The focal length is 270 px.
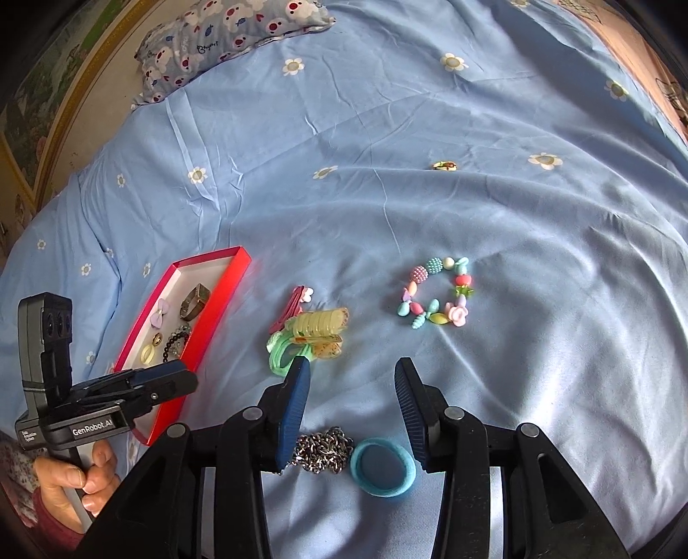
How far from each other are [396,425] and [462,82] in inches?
20.28

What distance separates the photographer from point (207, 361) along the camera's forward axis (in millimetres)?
254

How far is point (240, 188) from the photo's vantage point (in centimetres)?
50.0

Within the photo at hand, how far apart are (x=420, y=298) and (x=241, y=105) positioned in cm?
57.0

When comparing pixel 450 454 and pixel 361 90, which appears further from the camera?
pixel 361 90

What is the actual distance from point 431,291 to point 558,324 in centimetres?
9.6

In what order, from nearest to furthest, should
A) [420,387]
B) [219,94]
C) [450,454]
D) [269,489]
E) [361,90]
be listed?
[450,454] → [420,387] → [269,489] → [361,90] → [219,94]

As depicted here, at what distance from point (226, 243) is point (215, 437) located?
43.4 centimetres

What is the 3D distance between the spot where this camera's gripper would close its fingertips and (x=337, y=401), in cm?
4.9

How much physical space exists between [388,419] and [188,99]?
2.426ft

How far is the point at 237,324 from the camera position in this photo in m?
0.27

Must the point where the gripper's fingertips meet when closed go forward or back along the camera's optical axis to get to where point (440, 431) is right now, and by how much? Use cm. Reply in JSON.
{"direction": "back", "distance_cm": 5.7}

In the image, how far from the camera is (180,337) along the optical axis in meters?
0.30

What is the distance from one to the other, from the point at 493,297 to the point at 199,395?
0.28m

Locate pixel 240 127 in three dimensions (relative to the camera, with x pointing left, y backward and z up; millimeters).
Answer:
(240, -461, 368)

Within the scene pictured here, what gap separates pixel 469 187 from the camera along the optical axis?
22.9 centimetres

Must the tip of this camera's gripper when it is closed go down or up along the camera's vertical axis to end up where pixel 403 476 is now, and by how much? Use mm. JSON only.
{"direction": "down", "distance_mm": 50}

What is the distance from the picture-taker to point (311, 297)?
0.25m

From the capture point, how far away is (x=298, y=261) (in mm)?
290

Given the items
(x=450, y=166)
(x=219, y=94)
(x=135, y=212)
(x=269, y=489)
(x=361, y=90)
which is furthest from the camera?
(x=135, y=212)

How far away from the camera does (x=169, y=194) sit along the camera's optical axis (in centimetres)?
51.4

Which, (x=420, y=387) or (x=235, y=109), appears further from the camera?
(x=235, y=109)

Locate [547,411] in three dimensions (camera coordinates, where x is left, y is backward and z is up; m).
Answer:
(-0.105, -0.101, -0.062)

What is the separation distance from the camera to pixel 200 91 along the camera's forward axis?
0.41 m

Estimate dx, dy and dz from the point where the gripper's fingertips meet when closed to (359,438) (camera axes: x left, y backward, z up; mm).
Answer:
(-4, -10, -48)

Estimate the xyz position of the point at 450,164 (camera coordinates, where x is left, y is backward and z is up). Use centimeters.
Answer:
(-12.4, -28.1, 16.1)
